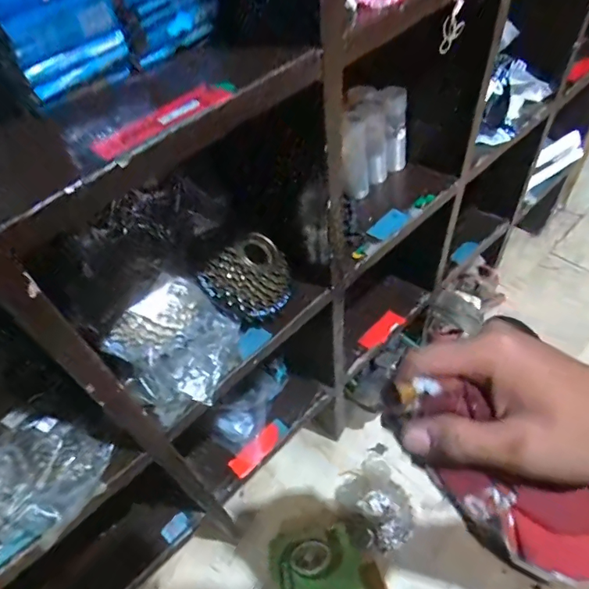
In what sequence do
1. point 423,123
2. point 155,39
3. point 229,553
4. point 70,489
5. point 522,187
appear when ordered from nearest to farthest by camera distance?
1. point 155,39
2. point 70,489
3. point 423,123
4. point 229,553
5. point 522,187

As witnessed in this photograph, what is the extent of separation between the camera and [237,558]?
0.691 m

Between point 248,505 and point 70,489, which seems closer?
point 70,489

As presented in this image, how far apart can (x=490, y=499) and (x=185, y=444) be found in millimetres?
436

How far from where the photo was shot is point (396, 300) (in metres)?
0.714

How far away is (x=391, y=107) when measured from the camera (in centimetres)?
51.0

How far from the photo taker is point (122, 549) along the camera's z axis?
0.569m

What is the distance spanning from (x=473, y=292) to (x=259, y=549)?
22.26 inches

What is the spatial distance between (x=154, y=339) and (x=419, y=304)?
44.4cm

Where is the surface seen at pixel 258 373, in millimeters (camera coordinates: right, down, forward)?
(-45, 100, 581)

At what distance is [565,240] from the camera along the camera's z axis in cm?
100.7

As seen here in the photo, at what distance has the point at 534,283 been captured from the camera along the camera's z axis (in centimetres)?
94.6

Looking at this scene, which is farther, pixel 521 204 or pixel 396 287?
pixel 521 204

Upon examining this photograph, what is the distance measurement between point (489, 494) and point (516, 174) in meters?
0.641

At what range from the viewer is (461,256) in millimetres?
755

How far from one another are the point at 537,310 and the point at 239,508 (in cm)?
66.4

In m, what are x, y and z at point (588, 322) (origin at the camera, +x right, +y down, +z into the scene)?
(0.562, 0.053, 0.880)

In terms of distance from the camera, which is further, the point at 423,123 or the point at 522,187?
the point at 522,187

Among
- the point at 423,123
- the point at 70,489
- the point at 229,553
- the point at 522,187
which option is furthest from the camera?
the point at 522,187

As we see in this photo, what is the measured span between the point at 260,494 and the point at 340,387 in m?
0.260

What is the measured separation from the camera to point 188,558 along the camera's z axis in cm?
68.6

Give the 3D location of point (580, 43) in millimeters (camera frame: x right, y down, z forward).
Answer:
(457, -401, 735)

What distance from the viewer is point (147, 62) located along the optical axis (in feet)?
0.990
